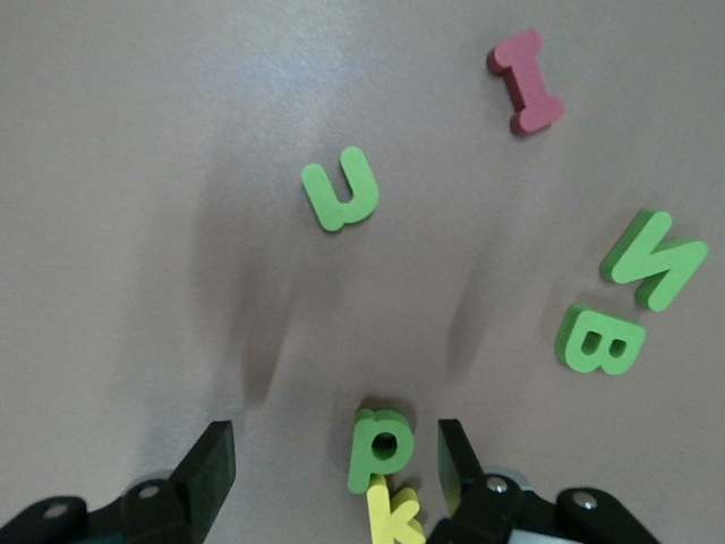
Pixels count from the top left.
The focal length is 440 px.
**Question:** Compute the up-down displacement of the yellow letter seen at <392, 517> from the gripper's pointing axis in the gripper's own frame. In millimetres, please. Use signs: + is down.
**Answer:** +41

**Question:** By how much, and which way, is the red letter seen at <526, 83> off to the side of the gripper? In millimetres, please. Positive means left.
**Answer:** -66

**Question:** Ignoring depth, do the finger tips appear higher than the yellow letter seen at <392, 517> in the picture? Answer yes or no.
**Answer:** yes

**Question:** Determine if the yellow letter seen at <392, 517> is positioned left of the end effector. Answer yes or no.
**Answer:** no

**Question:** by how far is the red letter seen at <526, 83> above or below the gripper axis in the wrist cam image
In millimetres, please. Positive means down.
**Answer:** -126

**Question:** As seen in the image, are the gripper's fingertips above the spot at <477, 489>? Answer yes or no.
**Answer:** yes

